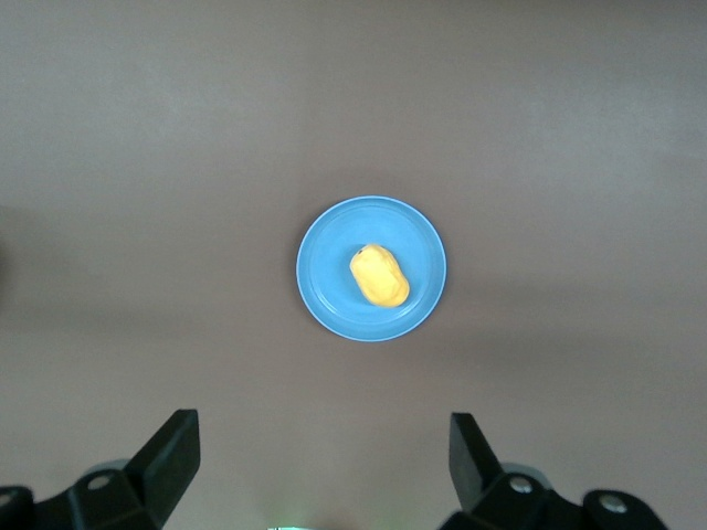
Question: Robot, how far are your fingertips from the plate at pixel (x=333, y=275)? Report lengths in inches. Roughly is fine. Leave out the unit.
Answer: 17

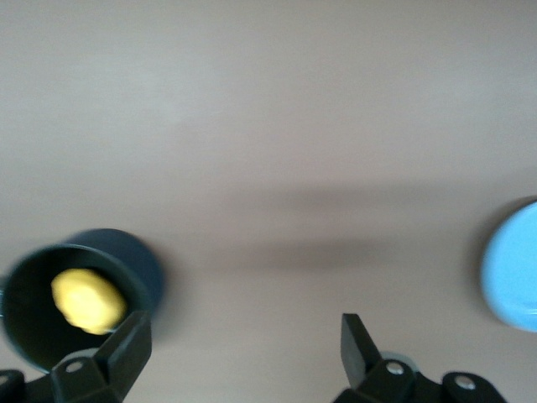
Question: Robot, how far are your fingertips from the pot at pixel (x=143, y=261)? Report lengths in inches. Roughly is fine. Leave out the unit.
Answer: 11

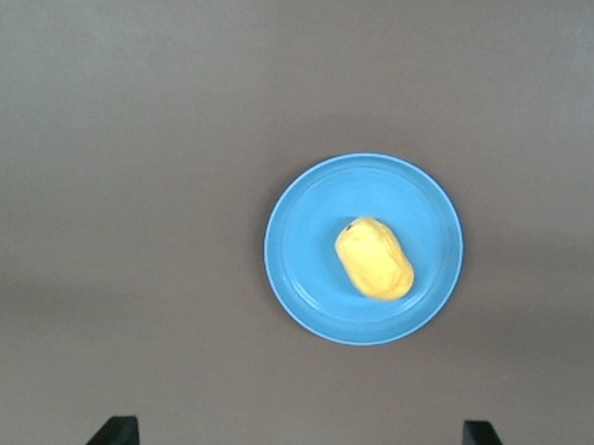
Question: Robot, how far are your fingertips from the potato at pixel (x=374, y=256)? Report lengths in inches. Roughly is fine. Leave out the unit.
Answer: 14

